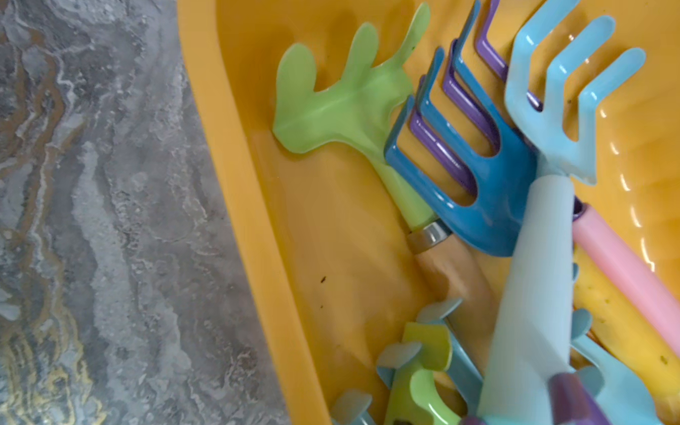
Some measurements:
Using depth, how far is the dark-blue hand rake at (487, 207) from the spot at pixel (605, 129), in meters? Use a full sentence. From the dark-blue hand rake at (487, 207) to the spot at pixel (605, 129) it is 0.119 meters.
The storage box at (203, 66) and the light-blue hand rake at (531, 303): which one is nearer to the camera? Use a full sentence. In the comparison between the storage box at (203, 66) and the light-blue hand rake at (531, 303), the closer to the camera is the storage box.
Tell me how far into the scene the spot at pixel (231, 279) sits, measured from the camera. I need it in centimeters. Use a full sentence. The distance between the lens and the spot at pixel (231, 279) is 13.5 centimeters.
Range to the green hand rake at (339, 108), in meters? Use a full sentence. The estimated depth of the green hand rake at (339, 108) from the camera is 0.147 meters.
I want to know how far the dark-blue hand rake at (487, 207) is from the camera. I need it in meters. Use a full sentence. Looking through the camera, the dark-blue hand rake at (487, 207) is about 0.149 meters away.
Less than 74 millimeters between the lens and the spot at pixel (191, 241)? no
